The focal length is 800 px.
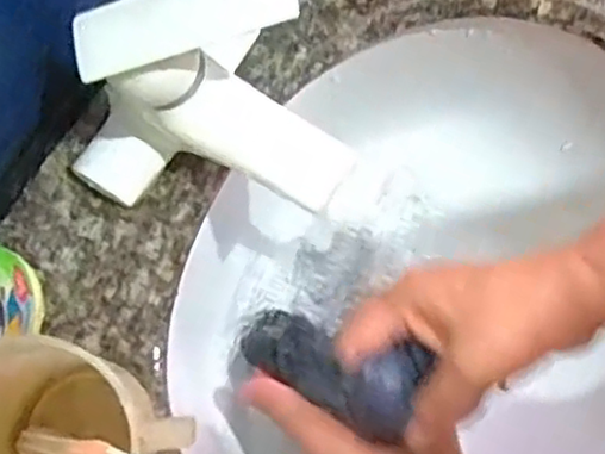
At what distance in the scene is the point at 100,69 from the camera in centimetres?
36.3

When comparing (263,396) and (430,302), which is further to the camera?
(263,396)

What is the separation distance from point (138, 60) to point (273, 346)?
9.16 inches

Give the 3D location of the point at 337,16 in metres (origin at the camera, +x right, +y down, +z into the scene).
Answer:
(0.021, -0.125, 0.469)

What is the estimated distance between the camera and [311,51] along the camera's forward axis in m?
0.467

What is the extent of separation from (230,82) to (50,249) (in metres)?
0.139

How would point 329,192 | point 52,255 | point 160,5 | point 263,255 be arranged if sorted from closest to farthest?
point 160,5
point 329,192
point 52,255
point 263,255

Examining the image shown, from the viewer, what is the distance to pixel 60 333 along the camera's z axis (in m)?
0.433

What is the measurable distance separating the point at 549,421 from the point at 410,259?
0.143 meters

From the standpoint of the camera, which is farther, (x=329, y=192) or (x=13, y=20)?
(x=13, y=20)

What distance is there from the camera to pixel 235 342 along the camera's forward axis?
0.546 metres

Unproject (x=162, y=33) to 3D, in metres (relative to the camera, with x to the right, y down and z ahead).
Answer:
(-0.064, -0.088, 0.359)

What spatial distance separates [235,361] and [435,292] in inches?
8.15

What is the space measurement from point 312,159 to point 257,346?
17.9 centimetres

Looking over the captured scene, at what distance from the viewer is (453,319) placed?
0.368 metres

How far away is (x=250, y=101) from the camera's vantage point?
41.2 cm

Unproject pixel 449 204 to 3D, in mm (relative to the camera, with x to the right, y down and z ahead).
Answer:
(109, -17, 588)

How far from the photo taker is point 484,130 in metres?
0.576

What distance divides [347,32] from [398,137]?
13.4 cm

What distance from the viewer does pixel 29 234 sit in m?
0.444

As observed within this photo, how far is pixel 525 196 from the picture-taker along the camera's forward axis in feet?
1.905

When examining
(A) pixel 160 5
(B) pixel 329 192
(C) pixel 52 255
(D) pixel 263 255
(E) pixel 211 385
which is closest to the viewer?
(A) pixel 160 5
